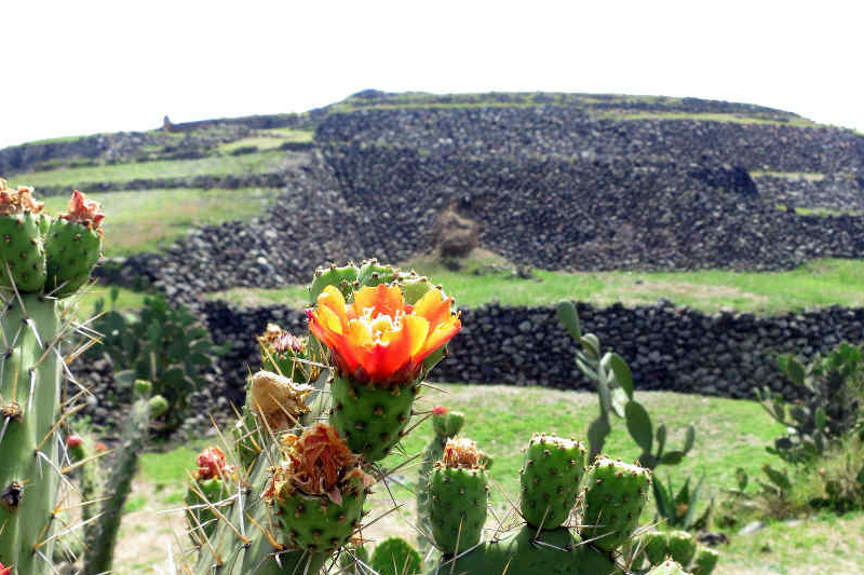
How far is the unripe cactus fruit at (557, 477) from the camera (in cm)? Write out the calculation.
Endpoints: (561, 437), (538, 530)
Physical size ≈ 5.0 cm
Size in pixels = √((561 − 538)² + (530 − 437)²) = 96 px
Focal length ≈ 1000 px
Depth = focal length × physical size ÷ size in pixels = 1000 × 5.0 ÷ 96 = 52.1 cm
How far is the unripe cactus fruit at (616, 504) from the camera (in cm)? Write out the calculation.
Endpoints: (625, 462), (603, 550)
Physical size ≈ 4.8 cm
Size in pixels = √((625 − 603)² + (550 − 462)²) = 91 px
Depth = focal length × physical size ÷ size in pixels = 1000 × 4.8 ÷ 91 = 52.7 cm
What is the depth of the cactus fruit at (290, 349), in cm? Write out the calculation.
Endpoints: (257, 340), (323, 367)
Physical size ≈ 3.8 cm
Size in pixels = √((323 − 257)² + (367 − 340)²) = 71 px
Depth = focal length × physical size ÷ size in pixels = 1000 × 3.8 ÷ 71 = 53.5 cm
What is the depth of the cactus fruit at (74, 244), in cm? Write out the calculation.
Endpoints: (76, 191), (72, 296)
Physical size ≈ 6.4 cm
Size in pixels = √((76 − 72)² + (296 − 191)²) = 105 px
Depth = focal length × physical size ÷ size in pixels = 1000 × 6.4 ÷ 105 = 61.0 cm
